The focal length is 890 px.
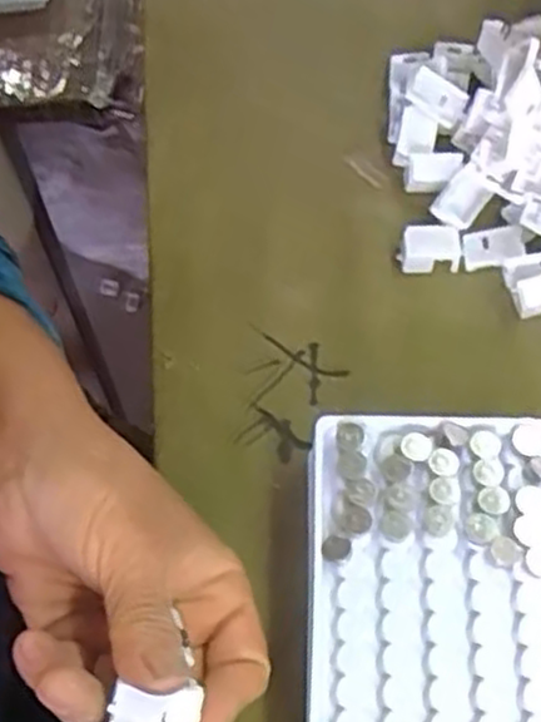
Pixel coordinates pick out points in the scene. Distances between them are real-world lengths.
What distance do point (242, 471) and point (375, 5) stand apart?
10.94 inches

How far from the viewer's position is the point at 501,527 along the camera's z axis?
1.038 feet

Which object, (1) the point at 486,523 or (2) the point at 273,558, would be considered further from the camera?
(2) the point at 273,558

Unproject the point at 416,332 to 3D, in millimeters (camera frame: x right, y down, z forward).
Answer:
(65, -11, 404)

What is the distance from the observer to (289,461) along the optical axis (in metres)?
0.370

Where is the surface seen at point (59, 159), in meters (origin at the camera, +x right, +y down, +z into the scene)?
(-0.274, -0.254, 1.219)

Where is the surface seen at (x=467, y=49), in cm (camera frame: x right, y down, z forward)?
(9.8, -15.1, 47.2)

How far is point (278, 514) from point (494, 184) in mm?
178

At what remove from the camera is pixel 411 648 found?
29.9 cm

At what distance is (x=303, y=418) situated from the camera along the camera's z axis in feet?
1.250

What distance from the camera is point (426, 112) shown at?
1.438ft

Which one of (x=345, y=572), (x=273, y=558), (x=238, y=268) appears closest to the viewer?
(x=345, y=572)

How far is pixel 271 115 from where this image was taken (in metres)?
0.478

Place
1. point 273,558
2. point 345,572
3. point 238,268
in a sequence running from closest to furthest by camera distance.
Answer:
point 345,572 → point 273,558 → point 238,268

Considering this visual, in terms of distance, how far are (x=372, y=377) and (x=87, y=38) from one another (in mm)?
304

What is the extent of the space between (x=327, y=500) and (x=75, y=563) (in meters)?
0.098

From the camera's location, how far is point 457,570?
313mm

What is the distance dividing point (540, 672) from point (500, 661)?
14mm

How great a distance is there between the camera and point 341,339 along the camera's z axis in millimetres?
402

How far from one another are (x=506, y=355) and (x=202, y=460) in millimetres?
141

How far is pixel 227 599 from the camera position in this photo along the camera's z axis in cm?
30.1

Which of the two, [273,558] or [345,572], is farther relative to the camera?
[273,558]
